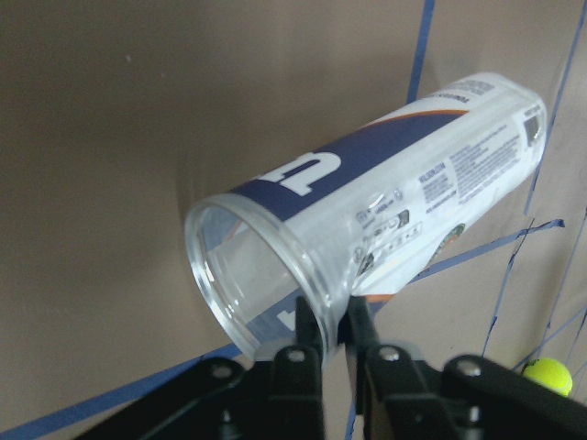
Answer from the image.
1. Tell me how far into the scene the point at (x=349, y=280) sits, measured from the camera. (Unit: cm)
14.1
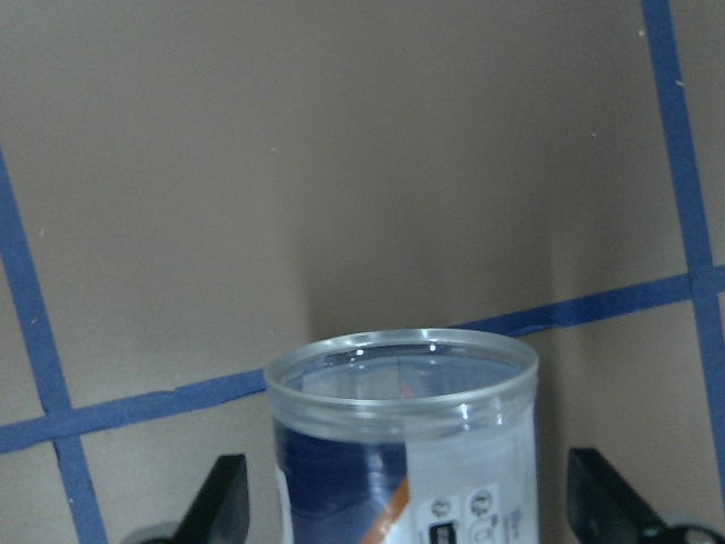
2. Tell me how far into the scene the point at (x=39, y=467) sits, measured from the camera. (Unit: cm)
18.8
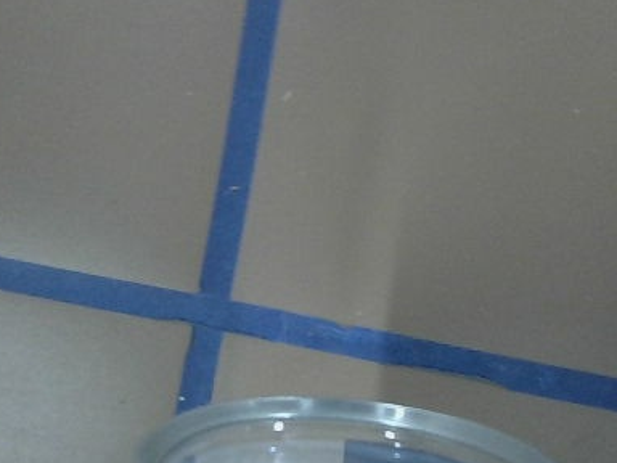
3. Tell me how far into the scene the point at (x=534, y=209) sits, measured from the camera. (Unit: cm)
22.5
